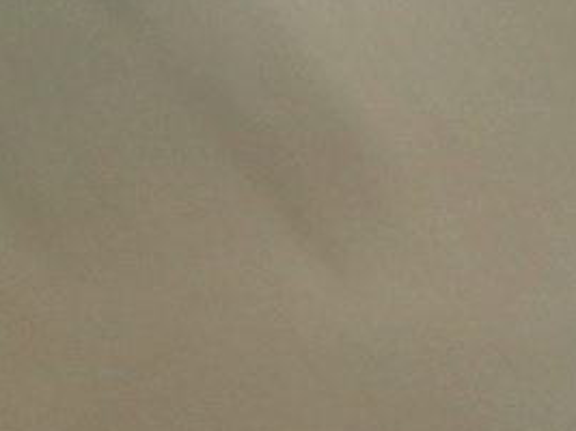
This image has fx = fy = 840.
Operator: How far off is the point at (20, 106) from whoever took this picture?
Robot: Roughly 12.4 in.
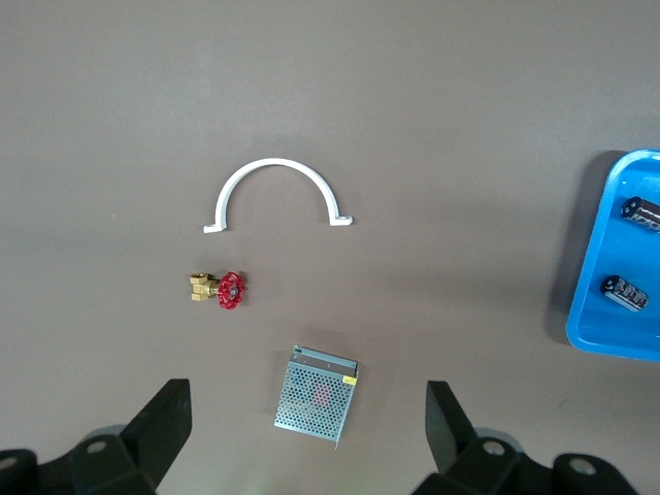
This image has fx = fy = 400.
Operator: How far off is the point at (27, 321) from whoever took this picture?
Robot: Roughly 24.3 in.
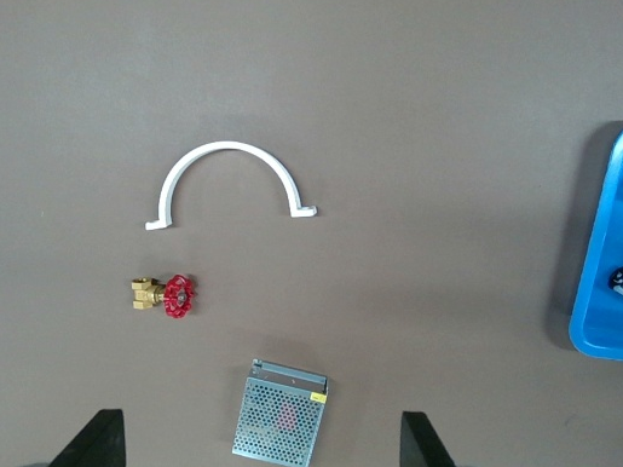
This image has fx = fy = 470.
Operator: How far off is the point at (528, 321) from whoever took this picture?
Robot: Roughly 22.1 in.
